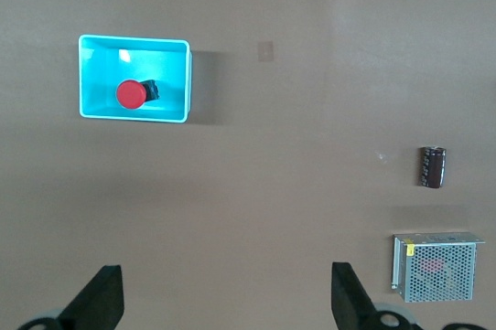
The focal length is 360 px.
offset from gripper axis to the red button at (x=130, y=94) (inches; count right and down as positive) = (-6, -4)
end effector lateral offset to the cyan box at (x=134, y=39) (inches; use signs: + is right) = -6
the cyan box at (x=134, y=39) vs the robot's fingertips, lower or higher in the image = higher
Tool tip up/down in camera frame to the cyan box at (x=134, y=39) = up
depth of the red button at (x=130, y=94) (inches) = 18
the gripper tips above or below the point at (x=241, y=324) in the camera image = above
